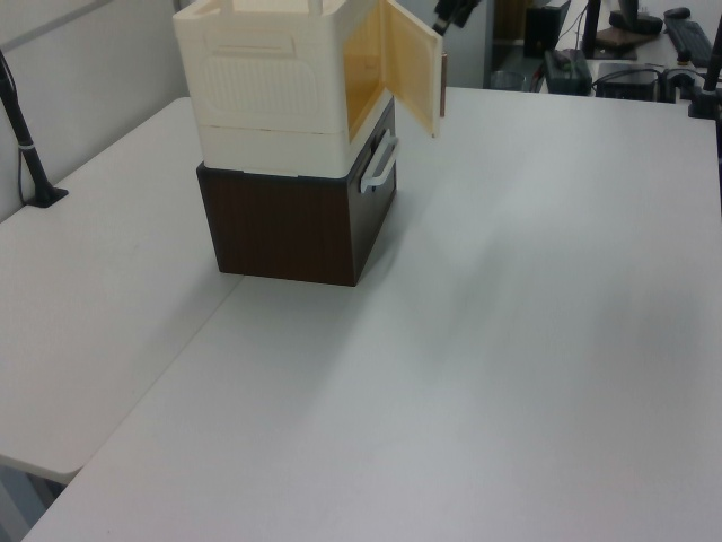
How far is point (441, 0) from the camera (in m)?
1.025
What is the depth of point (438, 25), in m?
1.064
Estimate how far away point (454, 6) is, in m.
1.021
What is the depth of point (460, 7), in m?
1.046
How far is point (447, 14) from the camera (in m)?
1.032
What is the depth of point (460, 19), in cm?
114.5
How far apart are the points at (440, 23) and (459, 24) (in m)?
0.101
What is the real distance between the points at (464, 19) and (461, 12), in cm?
1.1
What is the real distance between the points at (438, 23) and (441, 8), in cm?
3.1
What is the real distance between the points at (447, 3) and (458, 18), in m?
0.100
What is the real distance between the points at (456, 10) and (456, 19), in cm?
10.5
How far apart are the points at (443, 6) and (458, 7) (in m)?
0.022
